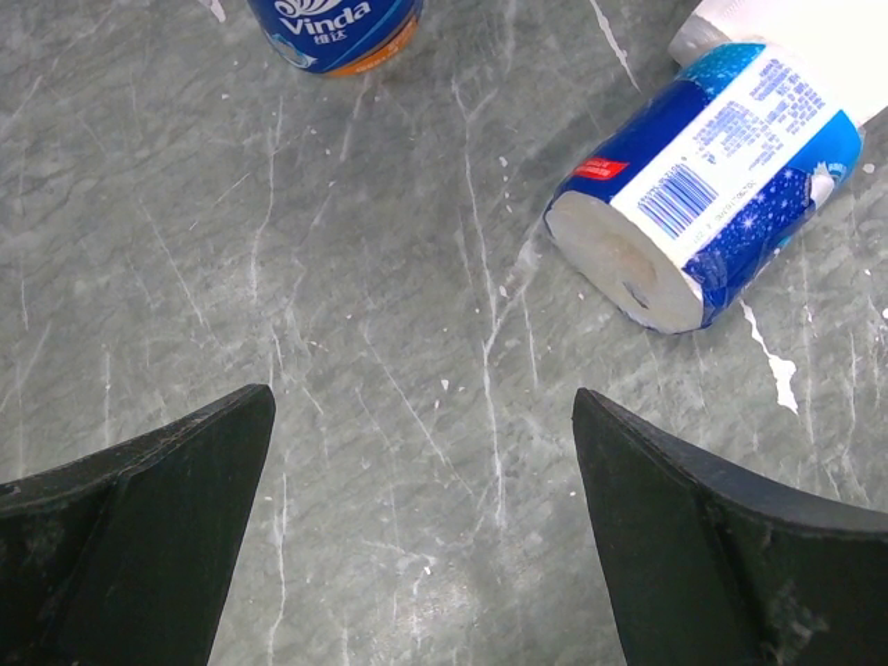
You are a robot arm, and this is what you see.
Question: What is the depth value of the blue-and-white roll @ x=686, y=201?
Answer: 237 mm

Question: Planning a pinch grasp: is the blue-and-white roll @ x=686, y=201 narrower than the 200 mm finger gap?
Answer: Yes

